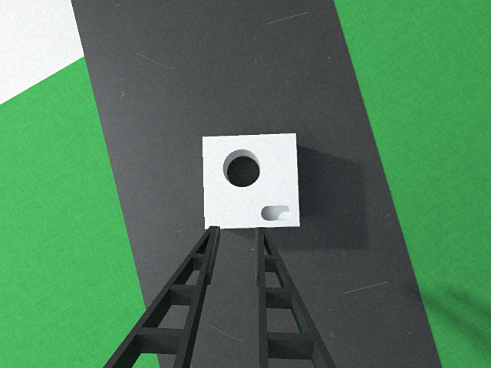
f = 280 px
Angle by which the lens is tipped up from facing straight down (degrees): 3°
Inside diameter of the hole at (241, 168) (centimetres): 3 centimetres
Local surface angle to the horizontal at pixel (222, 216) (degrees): 0°
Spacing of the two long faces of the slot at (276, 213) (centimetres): 1 centimetre
